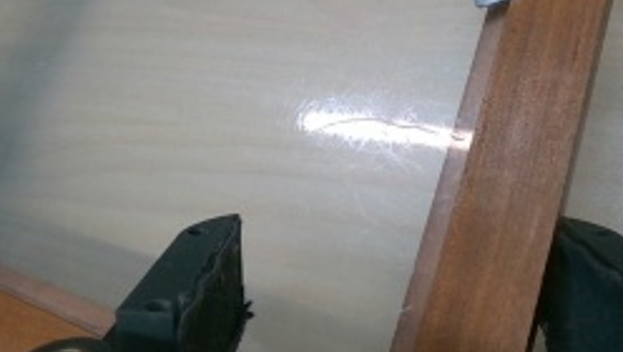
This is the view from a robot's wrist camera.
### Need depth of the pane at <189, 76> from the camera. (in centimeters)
21.7

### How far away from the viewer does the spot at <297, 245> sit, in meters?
0.167

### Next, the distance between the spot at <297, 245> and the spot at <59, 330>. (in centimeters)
7.1

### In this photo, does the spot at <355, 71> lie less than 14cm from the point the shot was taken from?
No

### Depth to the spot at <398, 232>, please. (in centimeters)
15.4

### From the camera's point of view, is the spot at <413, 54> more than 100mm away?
Yes

